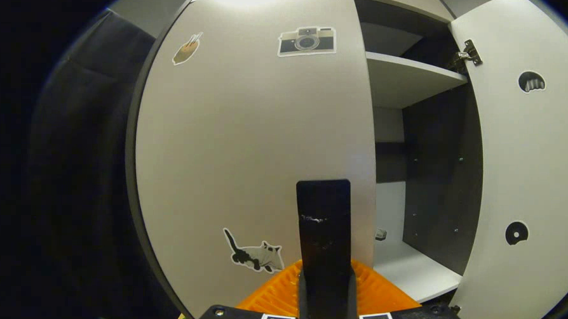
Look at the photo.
The actual distance between point 281,302 and point 373,303 is close to 4.9 centimeters.
Point 323,74 has a depth from the camera of 16.7 centimeters.
The camera is separated from point 378,268 by 35.9 centimeters.
Along the camera's viewing axis, point 268,177 is 17.6 centimeters out.
The extra depth of point 338,44 over point 281,302 is 8.0 centimeters.
Point 230,67 is at a depth of 18.5 centimeters.
The camera depth at point 373,303 is 7.1 centimeters.
Taking depth into account, point 378,268 and point 268,177 are 38.7 centimeters apart.
